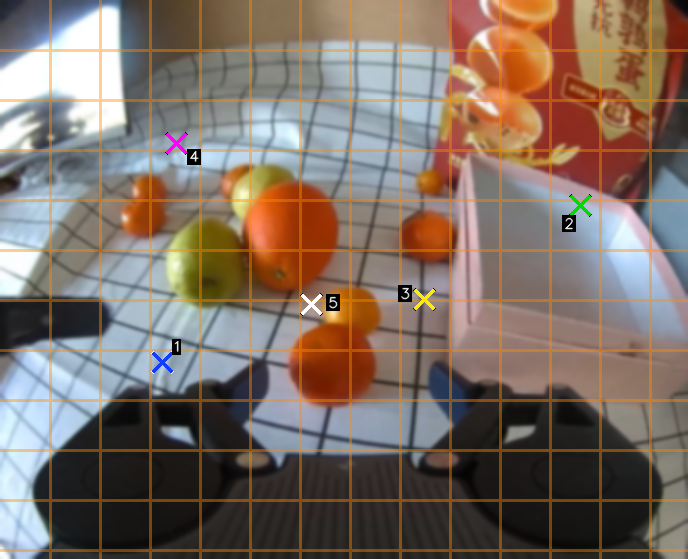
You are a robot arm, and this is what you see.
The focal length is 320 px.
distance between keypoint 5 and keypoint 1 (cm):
11.4
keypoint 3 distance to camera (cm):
23.0
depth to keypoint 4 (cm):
36.4
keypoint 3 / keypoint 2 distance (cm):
20.6
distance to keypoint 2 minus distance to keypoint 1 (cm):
6.7
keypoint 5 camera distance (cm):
22.6
